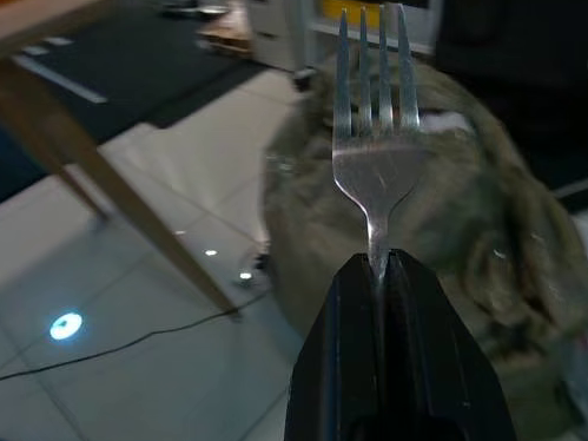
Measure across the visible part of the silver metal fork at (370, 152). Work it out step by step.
Real size ≈ 2.5 cm
Edge pixels: (332, 152), (423, 152)
Apparent size = 423 - 332 = 91 px
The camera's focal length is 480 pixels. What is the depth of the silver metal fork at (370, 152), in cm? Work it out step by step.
Distance from the camera = focal length × real size / apparent size = 480 × 2.5 / 91 = 13.2 cm
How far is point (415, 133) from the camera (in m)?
0.130
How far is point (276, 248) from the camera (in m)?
0.786
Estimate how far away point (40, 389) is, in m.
1.037
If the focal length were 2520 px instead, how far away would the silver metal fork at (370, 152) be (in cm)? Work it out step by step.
Distance from the camera = focal length × real size / apparent size = 2520 × 2.5 / 91 = 69.2 cm
